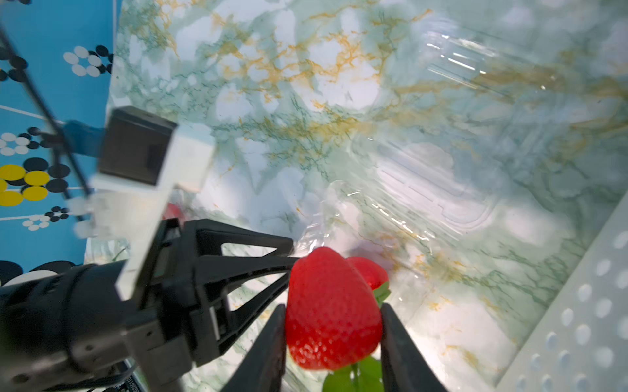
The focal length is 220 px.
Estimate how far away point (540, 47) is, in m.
0.133
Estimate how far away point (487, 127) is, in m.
0.145
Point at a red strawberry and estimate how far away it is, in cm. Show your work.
Pixel: (332, 312)
Edges: (285, 325), (371, 292)
Span in the image = √((371 - 285)² + (325 - 292)²) = 92 px
Actual span ≈ 3.6 cm
Depth = focal length · actual span / span in the image = 220 · 3.6 / 92 = 8.6 cm
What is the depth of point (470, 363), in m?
0.152
